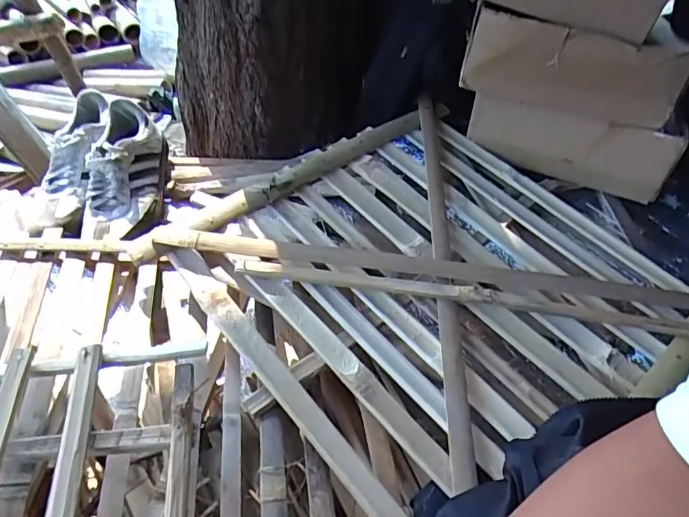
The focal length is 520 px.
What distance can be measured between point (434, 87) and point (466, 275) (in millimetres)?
445

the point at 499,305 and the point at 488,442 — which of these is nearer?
the point at 488,442

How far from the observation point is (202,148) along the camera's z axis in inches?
35.26

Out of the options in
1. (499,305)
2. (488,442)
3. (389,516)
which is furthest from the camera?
(499,305)

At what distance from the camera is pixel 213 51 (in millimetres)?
728

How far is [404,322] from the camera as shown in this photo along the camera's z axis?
547mm

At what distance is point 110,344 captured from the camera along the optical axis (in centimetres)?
64.0

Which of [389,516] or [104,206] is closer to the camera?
[389,516]

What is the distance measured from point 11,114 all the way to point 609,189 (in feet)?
3.967

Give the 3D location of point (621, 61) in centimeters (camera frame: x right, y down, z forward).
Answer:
(34.2, -24.3, 63.9)

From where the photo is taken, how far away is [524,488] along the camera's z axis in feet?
1.102

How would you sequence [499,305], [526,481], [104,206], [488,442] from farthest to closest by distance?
[104,206]
[499,305]
[488,442]
[526,481]

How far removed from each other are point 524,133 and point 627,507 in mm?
567

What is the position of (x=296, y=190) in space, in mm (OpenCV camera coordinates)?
(-61, -86, 654)

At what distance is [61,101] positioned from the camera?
8.118 feet

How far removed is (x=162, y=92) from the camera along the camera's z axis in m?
2.259

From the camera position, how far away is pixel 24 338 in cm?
50.9

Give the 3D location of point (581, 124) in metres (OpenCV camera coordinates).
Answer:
(0.317, -0.179, 0.692)

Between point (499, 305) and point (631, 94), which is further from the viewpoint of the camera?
point (631, 94)

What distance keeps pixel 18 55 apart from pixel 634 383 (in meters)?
2.676

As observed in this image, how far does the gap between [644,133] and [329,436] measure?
56.5 cm

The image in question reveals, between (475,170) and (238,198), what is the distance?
331 millimetres

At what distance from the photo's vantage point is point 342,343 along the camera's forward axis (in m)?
0.519
